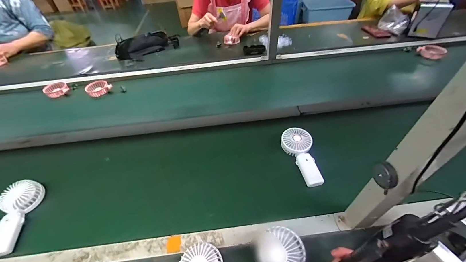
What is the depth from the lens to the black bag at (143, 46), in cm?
117.1
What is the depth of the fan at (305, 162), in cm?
61.4
